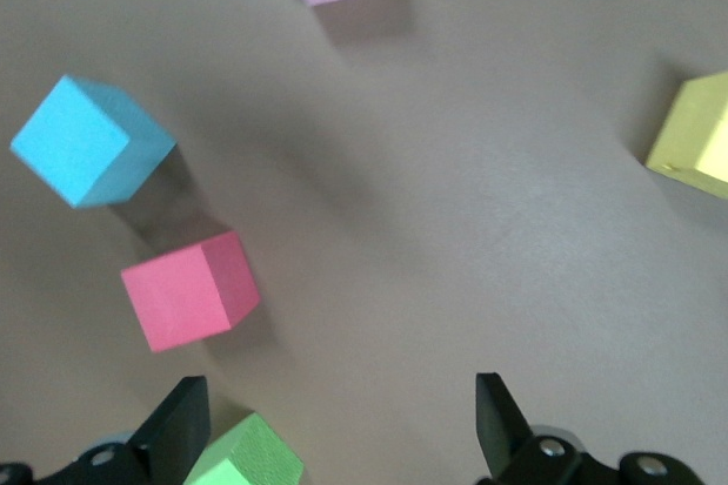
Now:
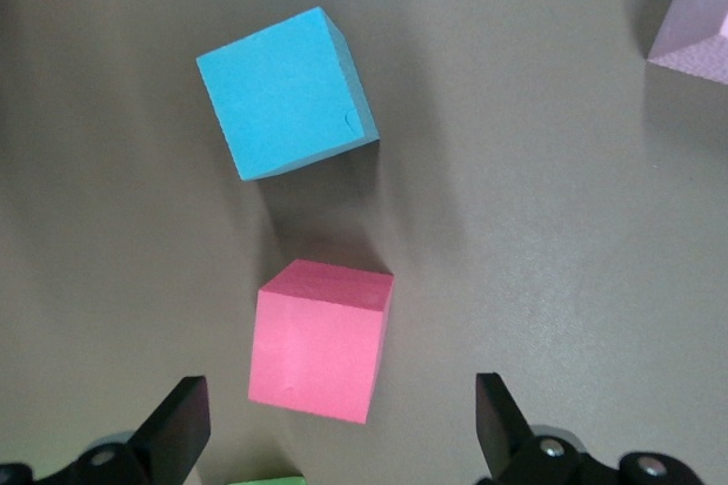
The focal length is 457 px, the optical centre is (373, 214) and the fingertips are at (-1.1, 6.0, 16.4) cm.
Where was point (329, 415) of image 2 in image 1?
[207, 334]
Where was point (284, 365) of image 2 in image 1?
[161, 314]
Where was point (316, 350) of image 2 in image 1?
[176, 293]
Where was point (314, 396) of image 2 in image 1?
[191, 325]
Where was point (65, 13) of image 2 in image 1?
out of view
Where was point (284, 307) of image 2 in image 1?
[141, 276]
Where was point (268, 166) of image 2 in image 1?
[84, 187]
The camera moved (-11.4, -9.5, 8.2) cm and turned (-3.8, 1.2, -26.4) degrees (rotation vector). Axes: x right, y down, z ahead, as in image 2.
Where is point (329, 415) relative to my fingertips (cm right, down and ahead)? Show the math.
Match in image 1: (207, 334)
Lens distortion: small
Corrected for the turn = (207, 334) rotated by (3.8, -1.2, 26.4) degrees = (169, 216)
Parallax in y = 216 - 415 = -199 px
Pixels from centre = 216 - 214 = 2 px
Depth = (focal length · move down - pixels from centre · move ahead) / parallax = (457 · (-9.5) - 2 · 8.2) / (-199) = (-4341.5 - 16.4) / (-199) = -4357.9 / (-199) = 21.9 cm
Right of the camera = (x - centre x) · depth / focal length = (329 - 373) · 21.9 / 457 = -2.1 cm
Down from the camera = (y - centre y) · depth / focal length = (415 - 214) · 21.9 / 457 = 9.6 cm
Offset = (right, down, depth) - fingertips = (-2.1, 9.6, 21.9) - (-1.1, 6.0, 16.4) = (-1.0, 3.6, 5.5) cm
Would the fingertips close on that exact spot? no
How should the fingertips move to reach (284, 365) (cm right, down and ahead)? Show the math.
Match in image 1: (161, 314)
Lens distortion: small
Corrected for the turn = (161, 314) rotated by (3.8, -1.2, 26.4) degrees = (135, 178)
Parallax in y = 178 - 365 = -187 px
Pixels from centre = 178 - 214 = -36 px
Depth = (focal length · move down - pixels from centre · move ahead) / parallax = (457 · (-9.5) - (-36) · 8.2) / (-187) = (-4341.5 - (-295.2)) / (-187) = -4046.3 / (-187) = 21.6 cm
Right of the camera = (x - centre x) · depth / focal length = (284 - 373) · 21.6 / 457 = -4.2 cm
Down from the camera = (y - centre y) · depth / focal length = (365 - 214) · 21.6 / 457 = 7.1 cm
Offset = (right, down, depth) - fingertips = (-4.2, 7.1, 21.6) - (-1.1, 6.0, 16.4) = (-3.1, 1.1, 5.2) cm
Would the fingertips close on that exact spot? no
